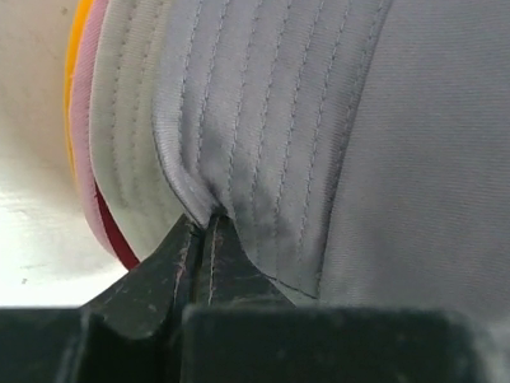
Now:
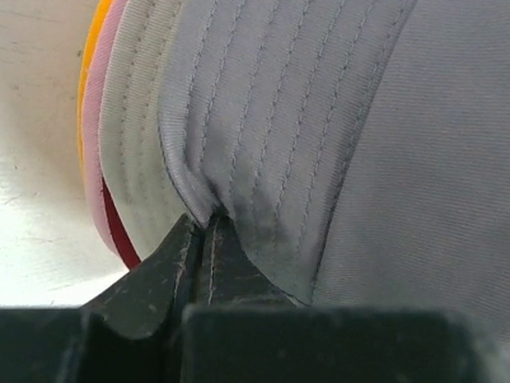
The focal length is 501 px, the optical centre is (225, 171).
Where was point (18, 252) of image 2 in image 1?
out of view
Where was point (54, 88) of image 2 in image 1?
[36, 44]
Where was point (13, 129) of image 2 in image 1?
out of view
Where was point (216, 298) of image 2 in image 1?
on the gripper
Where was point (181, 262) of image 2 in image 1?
on the gripper
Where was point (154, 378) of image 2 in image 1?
on the gripper
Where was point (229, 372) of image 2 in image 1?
on the gripper
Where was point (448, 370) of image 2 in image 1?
on the gripper
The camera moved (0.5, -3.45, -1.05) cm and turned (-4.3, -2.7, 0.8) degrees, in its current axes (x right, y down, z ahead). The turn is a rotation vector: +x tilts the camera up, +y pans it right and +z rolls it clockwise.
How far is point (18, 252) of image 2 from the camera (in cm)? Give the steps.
In image 1: out of view, so can't triangulate
Estimated depth ~ 25.3 cm
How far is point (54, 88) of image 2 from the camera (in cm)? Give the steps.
In image 1: (36, 44)
Lens distortion: small
Without the rotation = (36, 44) rotated by (4.3, 2.7, -0.8) degrees = (57, 8)
Disparity in y = 8 - 88 = -80 px
Pixels from centre = 8 - 171 = -163 px
Depth = (focal length * move down - pixels from centre * move ahead) / disparity = (501 * (-3.45) - (-163) * (-1.05)) / (-80) = (-1728.45 - 171.15) / (-80) = -1899.6 / (-80) = 23.7 cm
